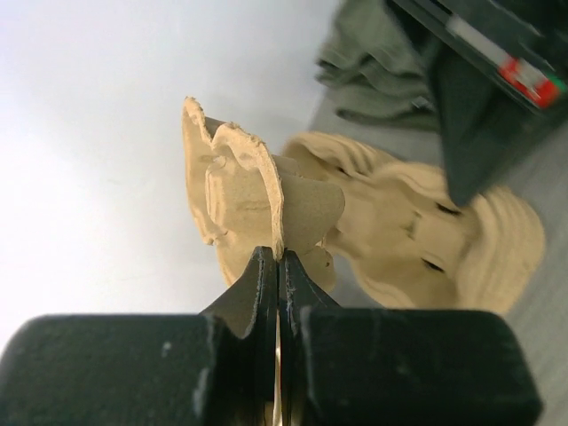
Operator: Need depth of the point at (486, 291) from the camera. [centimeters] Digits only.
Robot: 22.3
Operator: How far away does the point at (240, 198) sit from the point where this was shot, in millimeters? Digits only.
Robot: 183
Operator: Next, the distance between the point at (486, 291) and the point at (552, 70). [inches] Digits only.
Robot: 5.9
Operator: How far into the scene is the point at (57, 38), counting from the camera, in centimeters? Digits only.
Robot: 29.6
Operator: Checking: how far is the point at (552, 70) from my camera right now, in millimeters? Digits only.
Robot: 116
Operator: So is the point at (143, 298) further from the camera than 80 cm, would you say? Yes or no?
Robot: No.
